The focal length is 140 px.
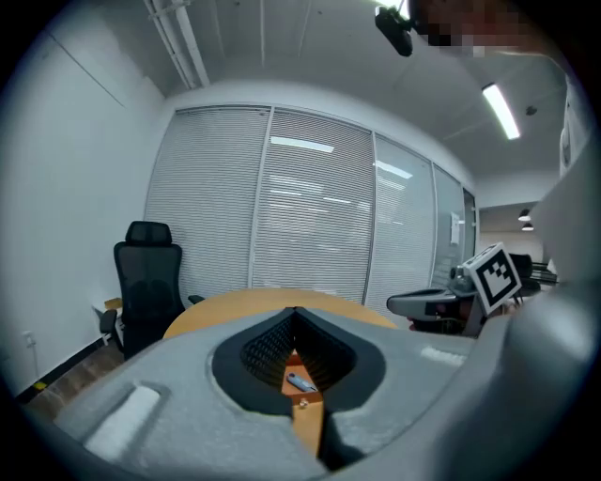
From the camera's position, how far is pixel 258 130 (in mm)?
1114

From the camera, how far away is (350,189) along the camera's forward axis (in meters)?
1.264

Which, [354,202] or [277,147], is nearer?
[277,147]

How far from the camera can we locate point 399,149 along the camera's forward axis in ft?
4.516

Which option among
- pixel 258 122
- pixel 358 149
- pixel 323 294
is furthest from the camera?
pixel 358 149

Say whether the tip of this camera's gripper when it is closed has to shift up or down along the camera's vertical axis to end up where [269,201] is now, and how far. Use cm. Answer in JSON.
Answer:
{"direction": "up", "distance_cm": 36.3}

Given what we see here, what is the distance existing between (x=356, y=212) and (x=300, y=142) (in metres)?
0.850

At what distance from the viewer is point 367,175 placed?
1294 mm

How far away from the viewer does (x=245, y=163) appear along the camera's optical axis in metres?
1.106

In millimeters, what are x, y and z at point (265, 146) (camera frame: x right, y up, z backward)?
(-299, 827, -1116)

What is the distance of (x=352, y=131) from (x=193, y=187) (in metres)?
1.666

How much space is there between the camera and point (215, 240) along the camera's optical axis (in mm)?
1084

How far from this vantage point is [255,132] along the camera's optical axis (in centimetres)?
111.1

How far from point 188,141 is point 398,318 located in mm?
3065

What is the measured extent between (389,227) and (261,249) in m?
1.294

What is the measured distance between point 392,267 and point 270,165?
63.10 inches

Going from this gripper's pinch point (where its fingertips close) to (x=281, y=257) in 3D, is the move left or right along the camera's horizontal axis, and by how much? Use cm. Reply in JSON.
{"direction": "left", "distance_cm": 15.6}

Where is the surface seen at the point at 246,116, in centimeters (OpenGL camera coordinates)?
(-51.4, 120.7, -108.9)

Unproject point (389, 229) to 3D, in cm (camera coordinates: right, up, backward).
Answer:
(95.3, 9.5, -134.9)

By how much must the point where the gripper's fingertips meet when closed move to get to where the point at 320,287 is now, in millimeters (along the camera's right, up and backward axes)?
(189, -386, -1129)

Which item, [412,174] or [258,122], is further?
[412,174]

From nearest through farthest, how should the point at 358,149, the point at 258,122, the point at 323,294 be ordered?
the point at 323,294, the point at 258,122, the point at 358,149

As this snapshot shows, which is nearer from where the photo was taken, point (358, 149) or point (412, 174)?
point (358, 149)

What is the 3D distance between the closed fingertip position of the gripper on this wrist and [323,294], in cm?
96.9

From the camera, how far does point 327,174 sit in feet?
4.007

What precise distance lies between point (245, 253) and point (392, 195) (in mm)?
1584

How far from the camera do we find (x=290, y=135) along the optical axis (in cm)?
115.7
